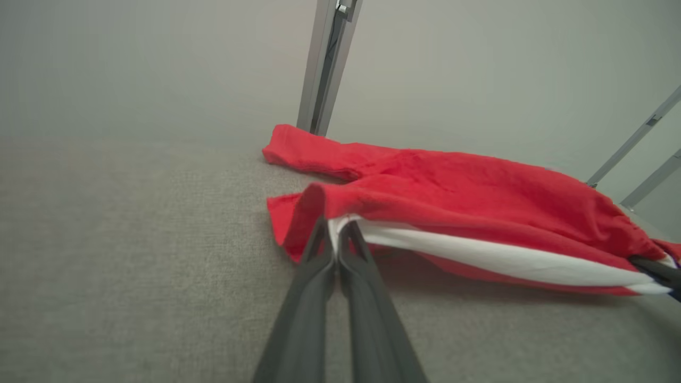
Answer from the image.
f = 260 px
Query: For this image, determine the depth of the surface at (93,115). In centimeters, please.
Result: 43.9 centimeters.
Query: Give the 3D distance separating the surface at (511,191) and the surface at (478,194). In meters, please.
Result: 0.030 meters.
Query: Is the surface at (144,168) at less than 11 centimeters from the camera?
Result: No.
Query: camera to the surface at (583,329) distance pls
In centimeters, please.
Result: 18.3 centimeters.
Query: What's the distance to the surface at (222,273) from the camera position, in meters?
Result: 0.146 meters.
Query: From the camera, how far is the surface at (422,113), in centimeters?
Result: 60.9 centimeters.
